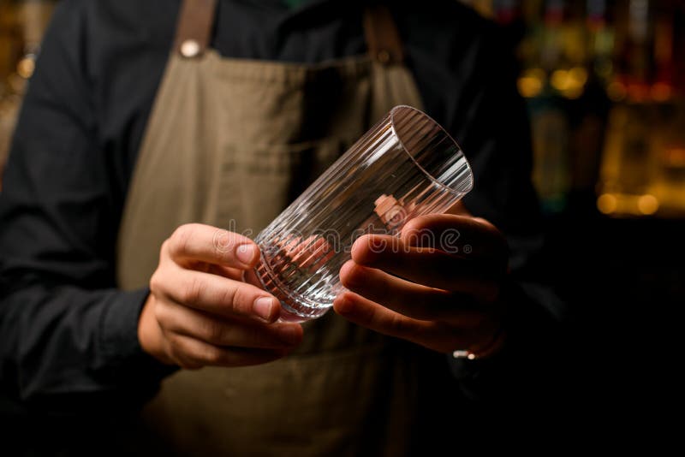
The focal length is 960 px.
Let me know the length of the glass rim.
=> approximately 6.4 cm
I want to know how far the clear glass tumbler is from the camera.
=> approximately 55.2 cm
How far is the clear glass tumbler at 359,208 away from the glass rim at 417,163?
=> approximately 4.3 cm
